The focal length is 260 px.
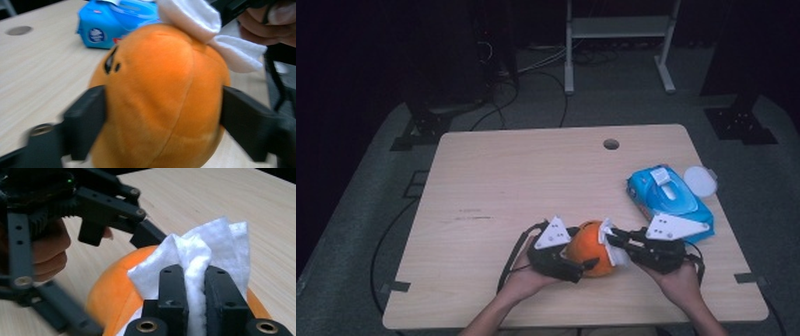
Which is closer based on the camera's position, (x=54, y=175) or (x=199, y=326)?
(x=199, y=326)

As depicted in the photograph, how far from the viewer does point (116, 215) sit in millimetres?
191

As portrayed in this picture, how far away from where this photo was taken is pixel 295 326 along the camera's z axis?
0.797ft

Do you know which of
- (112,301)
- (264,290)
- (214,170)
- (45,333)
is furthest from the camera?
(214,170)

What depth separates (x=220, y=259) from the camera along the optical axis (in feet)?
0.40

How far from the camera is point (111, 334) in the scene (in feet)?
0.37

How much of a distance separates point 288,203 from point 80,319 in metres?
0.46

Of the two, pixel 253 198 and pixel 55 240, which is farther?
pixel 253 198

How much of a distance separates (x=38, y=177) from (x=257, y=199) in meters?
0.42

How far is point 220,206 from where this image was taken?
1.502 ft

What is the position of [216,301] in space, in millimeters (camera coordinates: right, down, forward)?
(21, 15, 74)

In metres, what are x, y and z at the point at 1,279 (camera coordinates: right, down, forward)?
(-0.074, 0.014, 0.134)

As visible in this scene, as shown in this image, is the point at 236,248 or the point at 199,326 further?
the point at 236,248

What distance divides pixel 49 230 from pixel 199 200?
1.102 ft

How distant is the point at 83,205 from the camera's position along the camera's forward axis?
0.19 m

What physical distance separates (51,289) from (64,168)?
9.8cm

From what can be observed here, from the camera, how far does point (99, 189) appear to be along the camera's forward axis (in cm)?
20.5

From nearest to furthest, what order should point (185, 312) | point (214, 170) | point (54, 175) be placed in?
1. point (185, 312)
2. point (54, 175)
3. point (214, 170)

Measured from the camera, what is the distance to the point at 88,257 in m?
0.35

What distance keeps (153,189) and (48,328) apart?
0.35 meters

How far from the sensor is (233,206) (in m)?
0.46

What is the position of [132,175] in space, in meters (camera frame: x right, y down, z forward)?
(-0.034, -0.169, 0.582)

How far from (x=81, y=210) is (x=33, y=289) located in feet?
0.24
